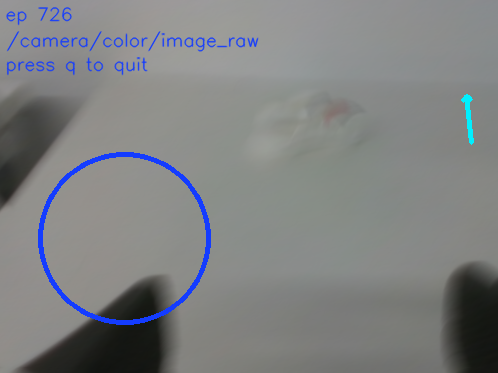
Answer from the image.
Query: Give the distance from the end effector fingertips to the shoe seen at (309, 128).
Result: 354 millimeters
